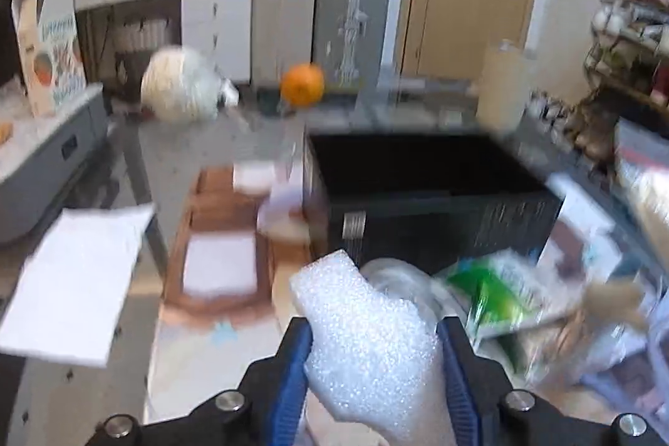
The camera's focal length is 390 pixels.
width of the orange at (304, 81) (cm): 6.3
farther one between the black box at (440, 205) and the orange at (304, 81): orange
